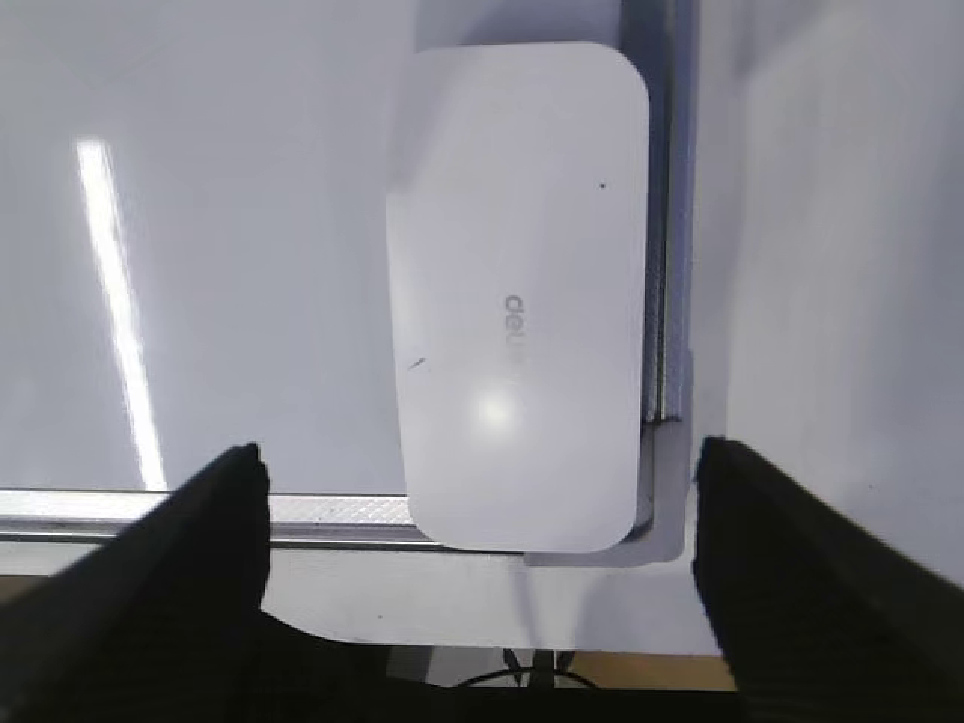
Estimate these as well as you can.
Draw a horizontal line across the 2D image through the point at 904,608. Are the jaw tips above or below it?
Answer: Above
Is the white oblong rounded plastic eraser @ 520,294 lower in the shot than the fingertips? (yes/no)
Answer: No
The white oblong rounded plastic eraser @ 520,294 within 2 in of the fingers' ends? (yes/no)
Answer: No
